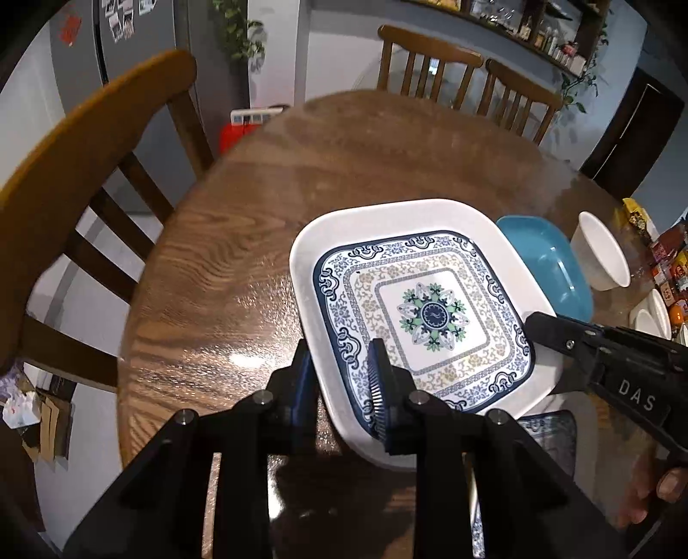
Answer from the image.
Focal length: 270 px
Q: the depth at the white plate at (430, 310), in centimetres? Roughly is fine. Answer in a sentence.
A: That's 14 cm.
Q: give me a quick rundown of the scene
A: A black gripper is over a wooden dining table, by a square white plate with a decorated center. A blue dish, white bowls and some colorful packages are on the right side. Wooden chairs stand around the table, with a grey fridge and a wall shelf of bottles behind.
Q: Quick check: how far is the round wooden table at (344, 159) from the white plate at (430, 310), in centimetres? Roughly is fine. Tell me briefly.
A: Best guess: 22 cm.
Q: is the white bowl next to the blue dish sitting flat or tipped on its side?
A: tipped on its side
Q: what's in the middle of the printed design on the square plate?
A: A round flower-like motif in blue and green.
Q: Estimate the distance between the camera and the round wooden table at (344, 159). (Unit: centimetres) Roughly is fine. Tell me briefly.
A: Looks like 29 cm.
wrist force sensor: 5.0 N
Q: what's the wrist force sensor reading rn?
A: The wrist force sensor reads 5.0 N.
